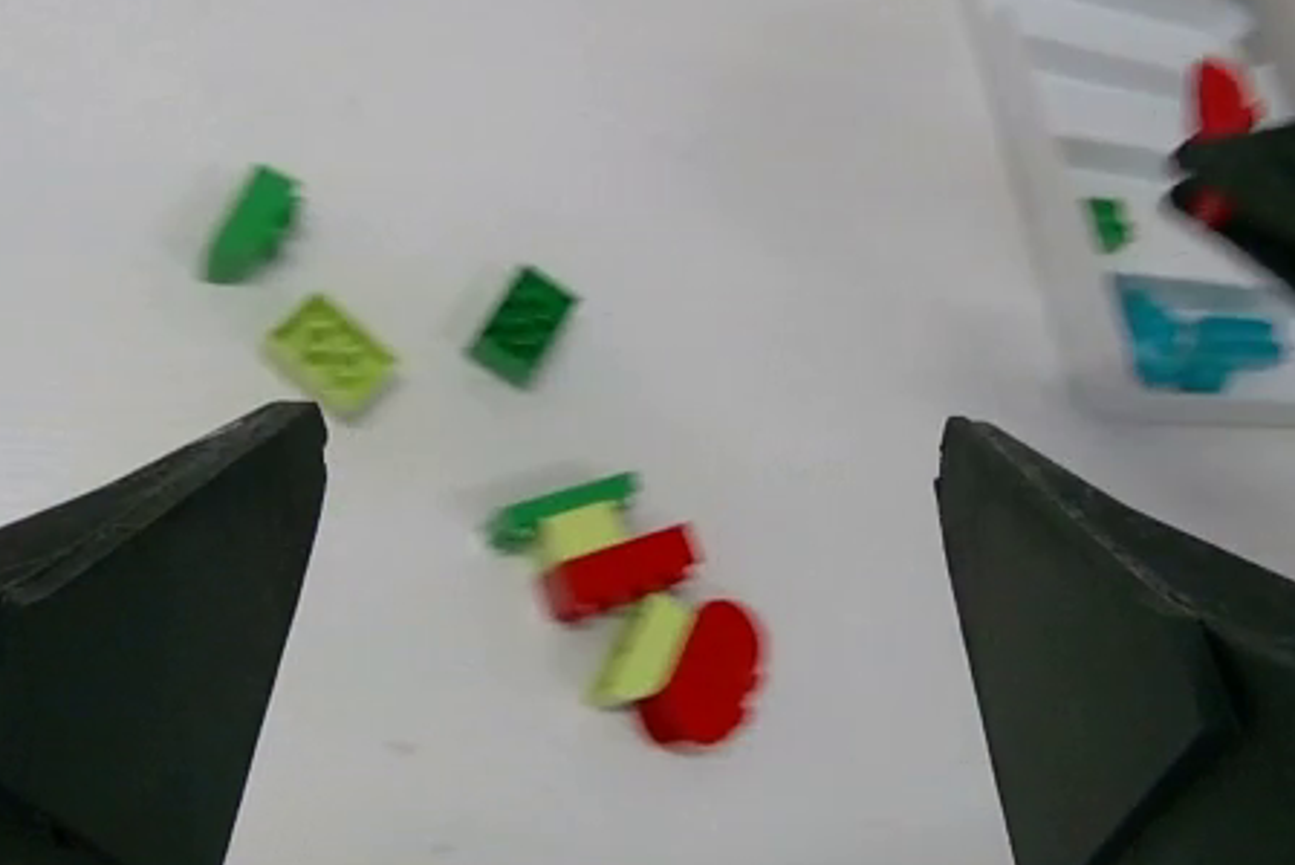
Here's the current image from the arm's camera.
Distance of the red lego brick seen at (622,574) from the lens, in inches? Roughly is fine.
19
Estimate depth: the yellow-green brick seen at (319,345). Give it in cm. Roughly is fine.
48
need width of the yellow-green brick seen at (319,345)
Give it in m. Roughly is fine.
0.05
